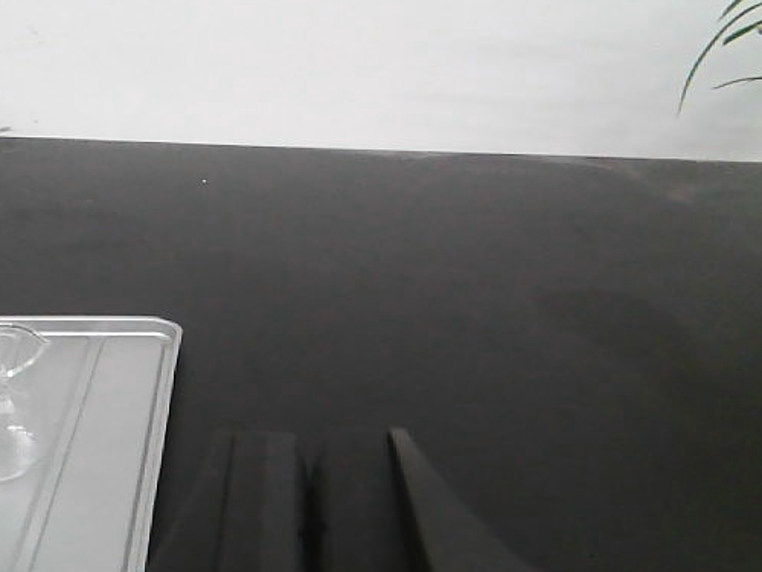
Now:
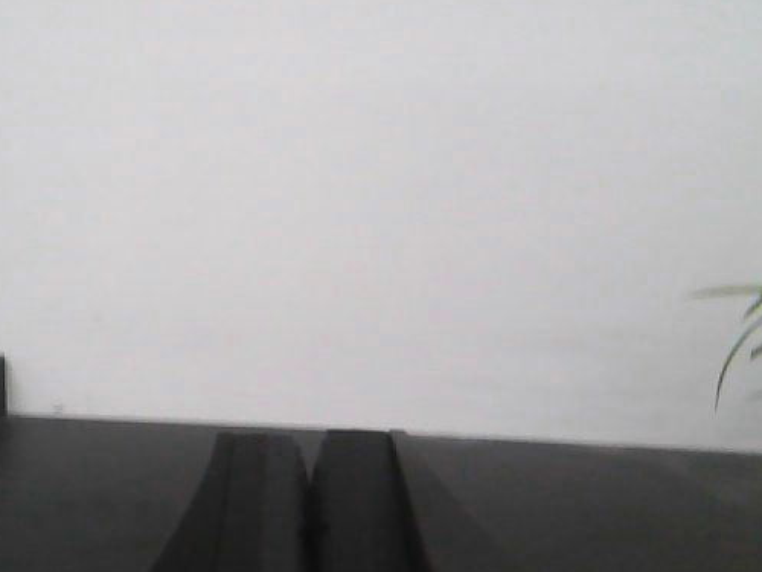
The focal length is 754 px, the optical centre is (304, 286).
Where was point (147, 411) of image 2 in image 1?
[98, 131]
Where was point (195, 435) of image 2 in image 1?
[151, 154]
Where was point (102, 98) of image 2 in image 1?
out of view
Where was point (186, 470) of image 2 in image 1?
[144, 184]
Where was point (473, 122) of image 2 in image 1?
out of view
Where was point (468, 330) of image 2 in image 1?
[434, 37]
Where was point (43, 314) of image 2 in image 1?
out of view
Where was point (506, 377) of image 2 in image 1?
[471, 88]
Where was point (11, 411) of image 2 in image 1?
out of view
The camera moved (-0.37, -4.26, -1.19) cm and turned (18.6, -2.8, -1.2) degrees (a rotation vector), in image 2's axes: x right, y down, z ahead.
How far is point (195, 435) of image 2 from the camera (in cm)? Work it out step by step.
Match in image 1: (151, 154)
Lens distortion: small
Without the rotation = (151, 154) rotated by (-18.6, 2.8, 1.2) degrees = (190, 398)
Disparity in y = 398 - 435 = -37 px
Pixels from centre = 398 - 286 = 112 px
Depth = (focal length * move down - pixels from centre * move ahead) / disparity = (754 * (-4.26) - 112 * (-1.19)) / (-37) = (-3212.04 - (-133.28)) / (-37) = -3078.76 / (-37) = 83.2 cm
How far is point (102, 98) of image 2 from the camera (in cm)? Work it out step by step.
Match in image 1: out of view, so can't triangulate
Depth: about 83.0 cm
